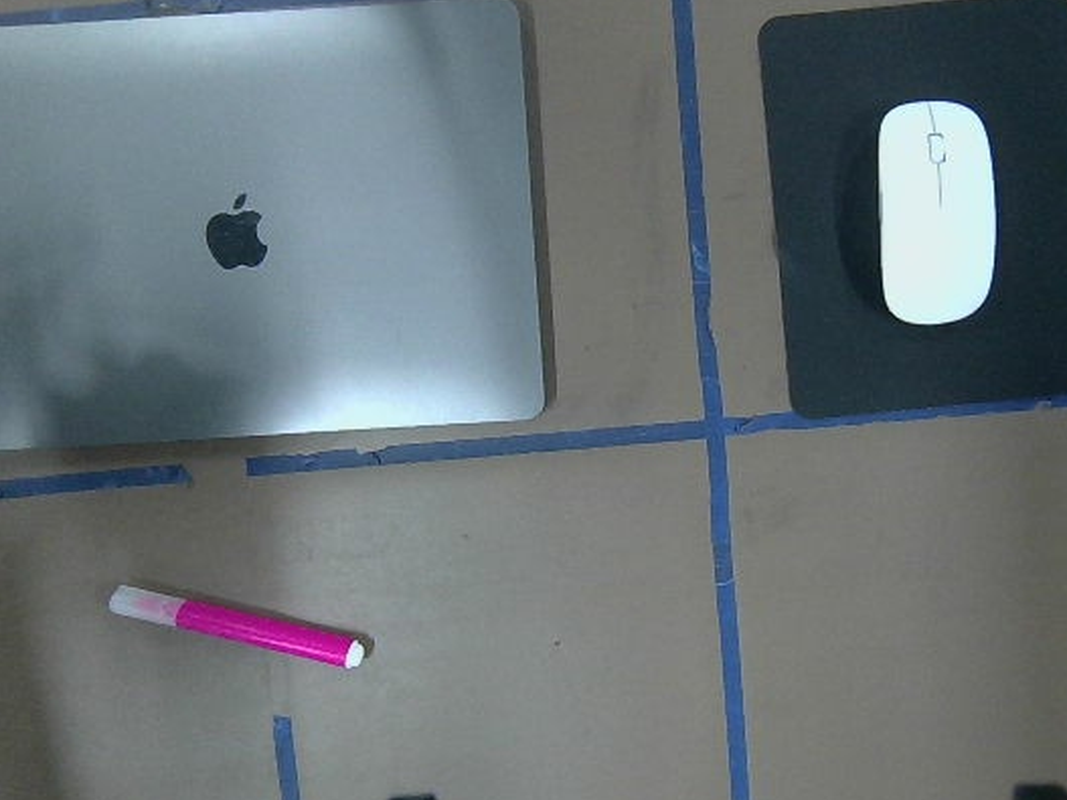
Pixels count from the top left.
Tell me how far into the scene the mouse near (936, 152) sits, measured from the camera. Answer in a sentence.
From where the picture was taken, the mouse near (936, 152) is about 472 mm away.
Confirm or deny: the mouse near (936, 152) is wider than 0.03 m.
Yes
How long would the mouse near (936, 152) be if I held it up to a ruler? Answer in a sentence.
The span of the mouse near (936, 152) along its longest direction is 111 mm.
